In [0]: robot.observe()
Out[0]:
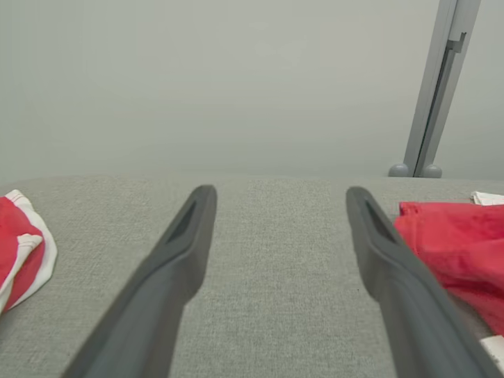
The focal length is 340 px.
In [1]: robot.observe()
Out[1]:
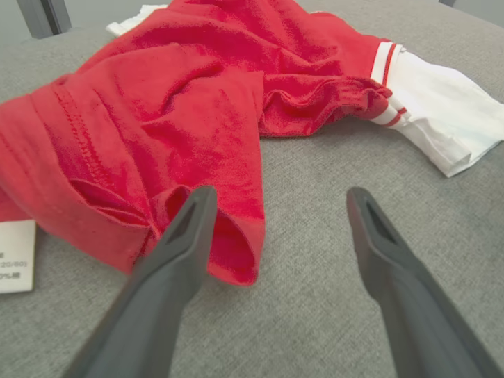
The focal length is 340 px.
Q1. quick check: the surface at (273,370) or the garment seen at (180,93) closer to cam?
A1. Of the surface at (273,370) and the garment seen at (180,93), nearest the camera position is the surface at (273,370).

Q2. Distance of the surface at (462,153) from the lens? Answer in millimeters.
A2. The distance from the camera to the surface at (462,153) is 201 millimeters.

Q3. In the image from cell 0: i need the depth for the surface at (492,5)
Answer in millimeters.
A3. Looking through the camera, the surface at (492,5) is about 506 millimeters away.

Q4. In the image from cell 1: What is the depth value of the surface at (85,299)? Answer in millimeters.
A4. The distance from the camera to the surface at (85,299) is 148 millimeters.

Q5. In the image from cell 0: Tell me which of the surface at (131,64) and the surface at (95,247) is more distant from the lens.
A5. Between the surface at (131,64) and the surface at (95,247), the greater distance from the camera belongs to the surface at (131,64).

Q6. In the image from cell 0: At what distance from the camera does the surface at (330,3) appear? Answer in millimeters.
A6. The camera's distance to the surface at (330,3) comes out to 537 millimeters.

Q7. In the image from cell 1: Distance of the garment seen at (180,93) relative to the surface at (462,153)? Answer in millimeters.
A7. Going straight from the surface at (462,153) to the garment seen at (180,93) covers 175 millimeters.

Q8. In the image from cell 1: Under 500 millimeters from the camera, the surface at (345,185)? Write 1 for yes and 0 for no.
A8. 1

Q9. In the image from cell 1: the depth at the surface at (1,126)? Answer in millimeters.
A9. The distance from the camera to the surface at (1,126) is 148 millimeters.

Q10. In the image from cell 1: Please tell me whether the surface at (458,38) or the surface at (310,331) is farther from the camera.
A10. Of the surface at (458,38) and the surface at (310,331), the one farther from the camera is the surface at (458,38).

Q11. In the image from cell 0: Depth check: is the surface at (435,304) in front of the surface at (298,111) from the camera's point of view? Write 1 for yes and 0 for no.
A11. 1

